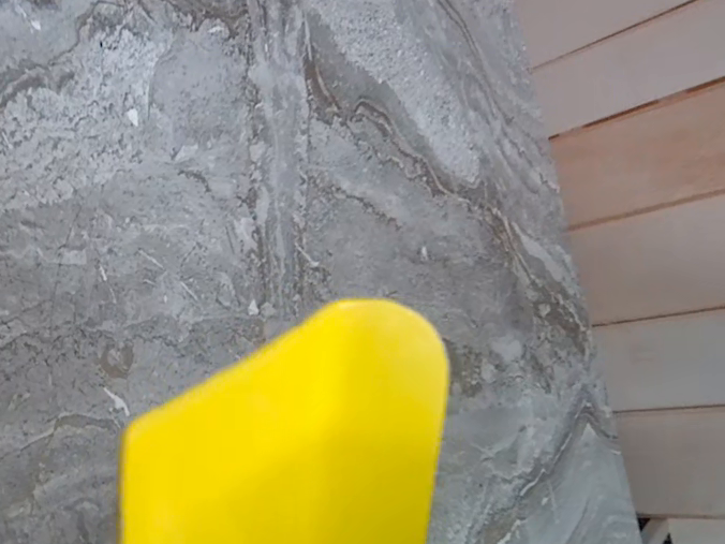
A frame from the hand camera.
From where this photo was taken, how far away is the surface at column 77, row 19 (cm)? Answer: 23.9 cm
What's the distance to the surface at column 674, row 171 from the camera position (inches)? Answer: 23.7 in
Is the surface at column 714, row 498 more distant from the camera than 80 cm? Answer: no
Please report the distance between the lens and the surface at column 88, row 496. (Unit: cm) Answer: 21.0 cm
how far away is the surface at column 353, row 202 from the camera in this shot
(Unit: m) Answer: 0.363 m
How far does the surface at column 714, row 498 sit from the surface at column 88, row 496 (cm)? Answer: 53.1 cm
